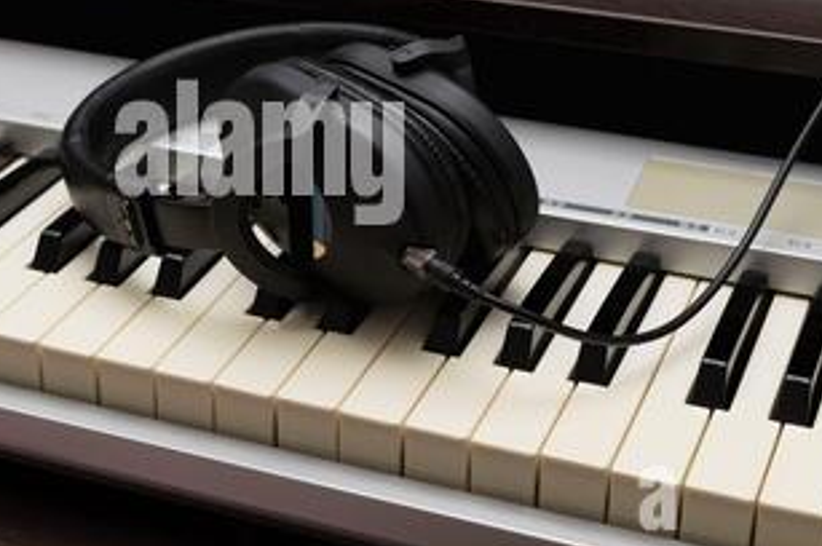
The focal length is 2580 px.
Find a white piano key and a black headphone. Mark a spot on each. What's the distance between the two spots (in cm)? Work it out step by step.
White piano key: pixel (740, 442), depth ~ 90.4 cm
Black headphone: pixel (298, 68), depth ~ 96.7 cm
Difference in the image plane ~ 20.4 cm
Depth difference = 96.7 - 90.4 = 6.3 cm
Straight-line distance = sqrt(difference in the image plane**2 + depth difference**2) = sqrt(20.4**2 + 6.3**2) = 21.4 cm
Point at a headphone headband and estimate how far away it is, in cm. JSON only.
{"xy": [161, 86], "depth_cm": 104.8}
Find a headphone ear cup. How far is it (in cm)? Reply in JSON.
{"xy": [338, 212], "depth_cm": 93.8}
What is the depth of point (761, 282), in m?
1.002
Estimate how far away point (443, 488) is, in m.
0.922
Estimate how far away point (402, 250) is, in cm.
93.9
